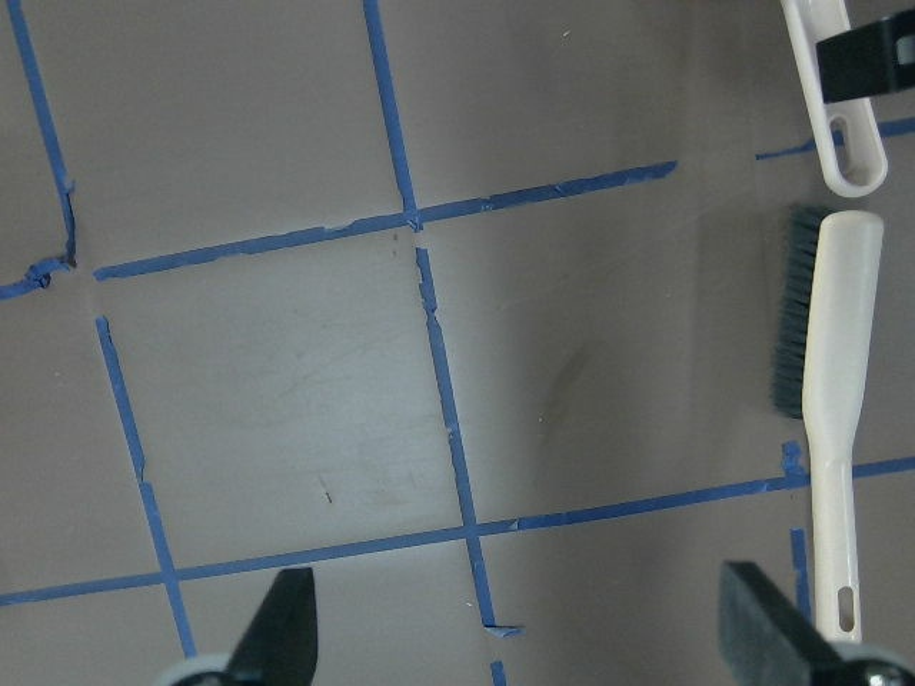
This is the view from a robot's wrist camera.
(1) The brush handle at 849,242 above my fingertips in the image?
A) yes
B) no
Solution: A) yes
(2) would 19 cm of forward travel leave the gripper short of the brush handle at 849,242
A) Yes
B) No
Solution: A) Yes
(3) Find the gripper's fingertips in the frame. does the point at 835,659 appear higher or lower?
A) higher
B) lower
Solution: B) lower
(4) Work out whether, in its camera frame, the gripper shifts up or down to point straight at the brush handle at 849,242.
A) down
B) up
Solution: B) up
